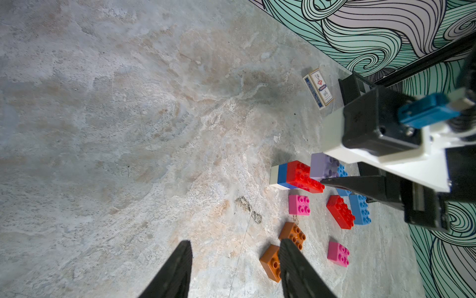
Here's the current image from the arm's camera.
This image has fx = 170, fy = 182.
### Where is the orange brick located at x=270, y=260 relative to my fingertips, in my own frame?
5.2 cm to the right, 15.5 cm down, 8.8 cm forward

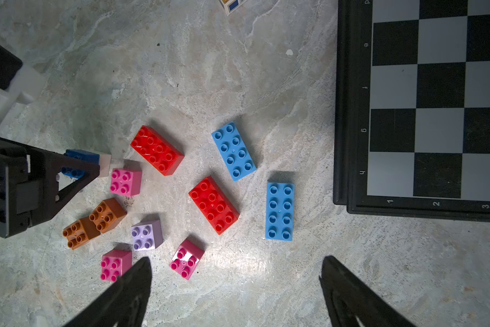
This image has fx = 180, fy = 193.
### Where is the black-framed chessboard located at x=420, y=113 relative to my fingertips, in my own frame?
17.5 cm to the right, 4.8 cm up, 11.2 cm forward

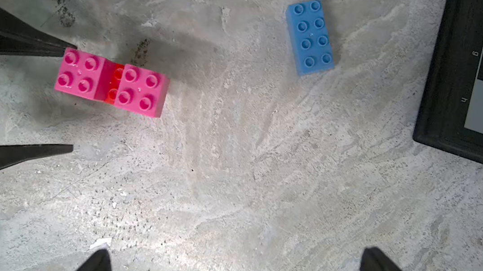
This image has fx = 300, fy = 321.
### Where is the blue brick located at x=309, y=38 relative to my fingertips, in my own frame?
7.0 cm to the right, 0.4 cm up, 21.0 cm forward

